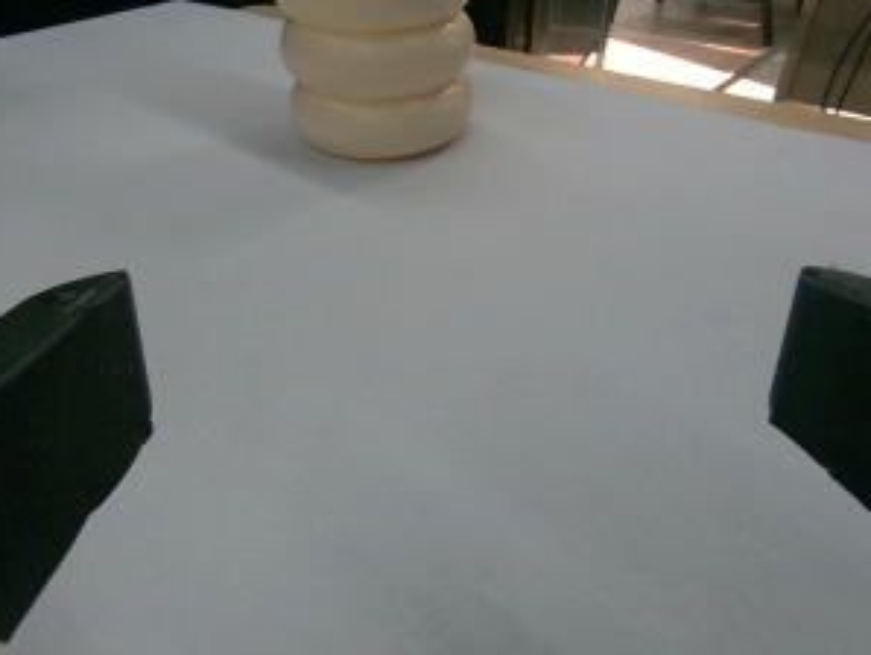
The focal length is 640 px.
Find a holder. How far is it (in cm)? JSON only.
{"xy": [381, 51], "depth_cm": 30.4}
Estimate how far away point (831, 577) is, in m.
0.146
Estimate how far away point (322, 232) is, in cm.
28.0
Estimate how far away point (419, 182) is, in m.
0.318
